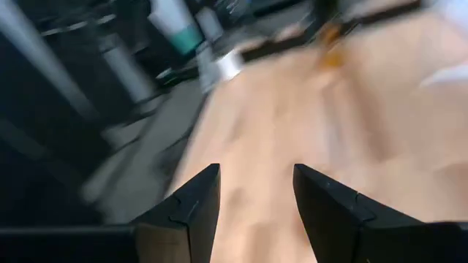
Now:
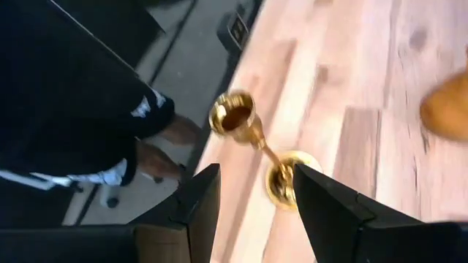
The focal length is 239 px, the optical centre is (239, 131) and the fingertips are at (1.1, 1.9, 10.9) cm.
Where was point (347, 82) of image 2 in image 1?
[253, 203]
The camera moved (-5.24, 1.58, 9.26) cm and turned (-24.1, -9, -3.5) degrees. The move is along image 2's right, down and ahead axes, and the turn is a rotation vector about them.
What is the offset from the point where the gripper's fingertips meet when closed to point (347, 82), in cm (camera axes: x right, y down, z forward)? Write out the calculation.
Match in image 1: (253, 203)
Lens distortion: small
Corrected for the turn = (253, 203) rotated by (24.1, 9, 3.5) degrees = (289, 102)
Disparity in x = 289 - 347 = -58 px
Pixels from centre = 289 - 239 = 50 px
Depth = (focal length * move right - pixels from centre * move ahead) / disparity = (239 * (-5.24) - 50 * 9.26) / (-58) = (-1252.36 - 463) / (-58) = -1715.36 / (-58) = 29.6 cm
Right of the camera = (x - centre x) * depth / focal length = (347 - 239) * 29.6 / 239 = 13.4 cm
Down from the camera = (y - centre y) * depth / focal length = (82 - 131) * 29.6 / 239 = -6.1 cm
From the fingertips = (right, down, depth) - fingertips = (13.4, -6.1, 29.6) - (1.1, 1.9, 10.9) = (12.3, -8.0, 18.7) cm
Is that point where the fingertips would close? no
